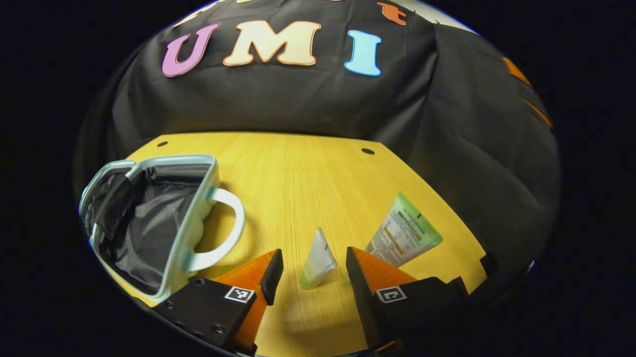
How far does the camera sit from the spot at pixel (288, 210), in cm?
28.7 centimeters

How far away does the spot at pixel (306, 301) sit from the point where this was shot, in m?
0.144 meters

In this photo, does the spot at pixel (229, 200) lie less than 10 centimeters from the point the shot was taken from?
nope

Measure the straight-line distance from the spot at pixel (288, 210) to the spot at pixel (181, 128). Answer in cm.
72.7 centimeters

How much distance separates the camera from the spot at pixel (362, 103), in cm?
62.6 centimeters

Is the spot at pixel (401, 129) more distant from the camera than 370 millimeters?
yep

